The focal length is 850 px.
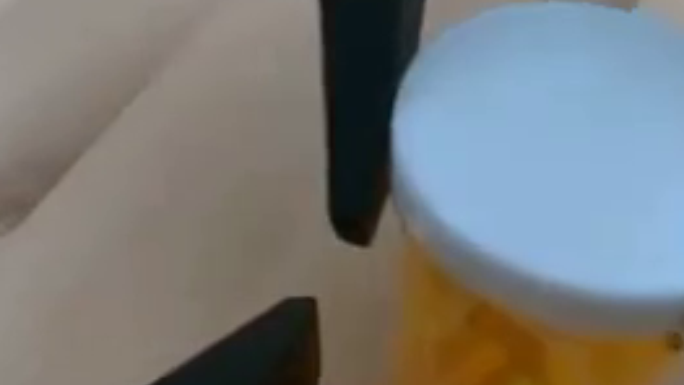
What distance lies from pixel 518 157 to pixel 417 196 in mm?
12

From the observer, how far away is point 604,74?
100 mm

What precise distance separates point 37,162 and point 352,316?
0.07 metres

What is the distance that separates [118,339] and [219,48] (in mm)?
78

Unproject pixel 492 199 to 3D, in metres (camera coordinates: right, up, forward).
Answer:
(0.017, -0.001, 0.091)

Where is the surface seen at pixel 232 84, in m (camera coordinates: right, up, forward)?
(-0.024, 0.024, 0.194)

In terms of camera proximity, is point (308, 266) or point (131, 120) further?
point (131, 120)

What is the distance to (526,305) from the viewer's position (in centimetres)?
8.8

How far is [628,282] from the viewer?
0.277 feet

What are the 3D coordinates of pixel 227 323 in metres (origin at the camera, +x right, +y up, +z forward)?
(-0.020, -0.023, 0.153)

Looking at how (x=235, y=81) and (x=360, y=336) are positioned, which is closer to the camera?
(x=360, y=336)

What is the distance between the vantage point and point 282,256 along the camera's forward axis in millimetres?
163

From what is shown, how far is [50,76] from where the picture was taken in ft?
0.64

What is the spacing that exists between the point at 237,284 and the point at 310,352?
62mm

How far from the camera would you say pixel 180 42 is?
0.666 ft

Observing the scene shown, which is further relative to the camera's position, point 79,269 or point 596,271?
point 79,269

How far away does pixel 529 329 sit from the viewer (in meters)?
0.09

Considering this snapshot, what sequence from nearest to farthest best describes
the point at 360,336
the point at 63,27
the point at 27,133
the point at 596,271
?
the point at 596,271 < the point at 360,336 < the point at 27,133 < the point at 63,27

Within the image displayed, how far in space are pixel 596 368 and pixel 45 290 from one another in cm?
10.4

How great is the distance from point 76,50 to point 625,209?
0.15 metres

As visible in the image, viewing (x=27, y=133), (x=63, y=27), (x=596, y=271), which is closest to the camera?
(x=596, y=271)

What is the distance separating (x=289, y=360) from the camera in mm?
90

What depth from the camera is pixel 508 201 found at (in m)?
0.09
